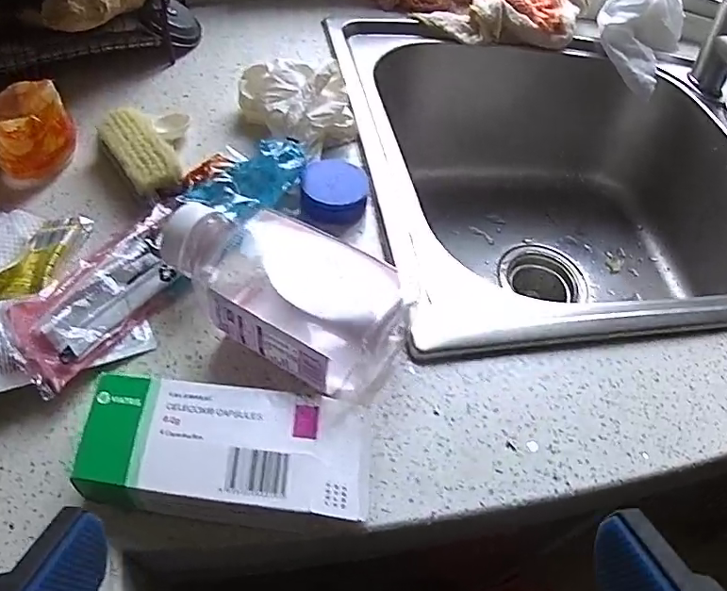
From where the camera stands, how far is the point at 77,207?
35.1 cm

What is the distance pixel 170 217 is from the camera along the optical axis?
320mm

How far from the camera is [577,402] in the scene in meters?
0.29

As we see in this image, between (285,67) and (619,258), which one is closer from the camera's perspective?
(285,67)

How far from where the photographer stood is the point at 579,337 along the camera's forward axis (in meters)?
0.31

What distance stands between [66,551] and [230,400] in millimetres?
162

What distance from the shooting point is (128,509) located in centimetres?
23.4

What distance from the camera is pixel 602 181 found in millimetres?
696

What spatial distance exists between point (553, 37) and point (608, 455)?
0.46 metres

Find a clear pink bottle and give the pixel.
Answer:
[291,303]

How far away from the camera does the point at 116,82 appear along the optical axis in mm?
447

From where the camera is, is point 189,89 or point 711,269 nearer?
point 189,89

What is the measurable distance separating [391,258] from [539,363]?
0.10m

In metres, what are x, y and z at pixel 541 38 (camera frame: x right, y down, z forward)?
(0.190, -0.276, 0.552)

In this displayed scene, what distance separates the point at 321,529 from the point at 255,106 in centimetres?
29.7

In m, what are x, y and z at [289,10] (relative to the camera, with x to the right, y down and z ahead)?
(-0.075, -0.300, 0.550)

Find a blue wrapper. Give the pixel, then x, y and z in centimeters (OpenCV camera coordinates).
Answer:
(254,176), at (-6.7, -7.4, 34.5)

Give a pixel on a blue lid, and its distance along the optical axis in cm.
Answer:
(336, 190), 34.7 cm

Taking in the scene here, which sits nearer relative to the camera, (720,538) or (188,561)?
(188,561)

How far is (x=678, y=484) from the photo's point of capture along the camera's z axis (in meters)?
0.28
